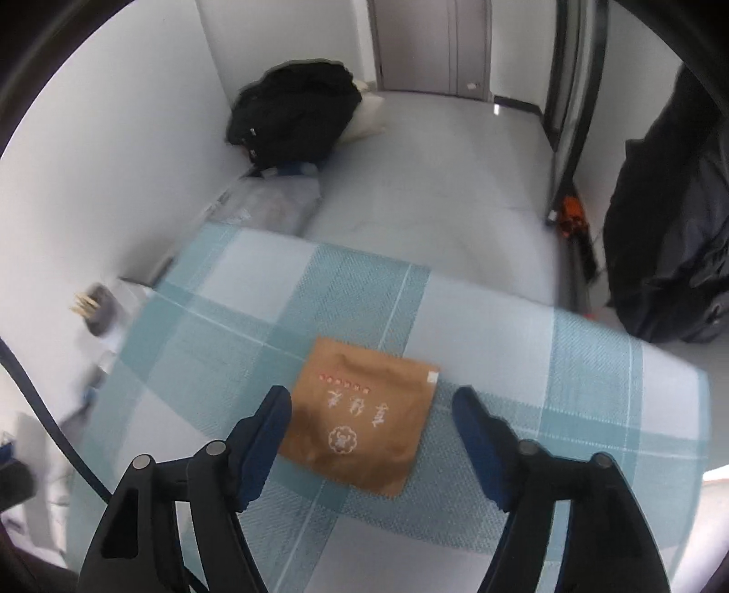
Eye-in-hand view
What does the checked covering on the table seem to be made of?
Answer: Fabric, like woven cloth
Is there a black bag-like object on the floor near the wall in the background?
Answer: Yes, there is.
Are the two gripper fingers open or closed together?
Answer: The gripper fingers are open, with a gap between them.
Find the difference in distance from the camera, the point at (514, 113) versus the brown paper packet at (365, 415). Roughly is fine. Tell me briefly.
Answer: Close to 1231 millimeters.
Can you see whether the point at (140, 376) or the checked counter at (592, 365) is farther from the camera? Tell me briefly.
Answer: The point at (140, 376), I'd say.
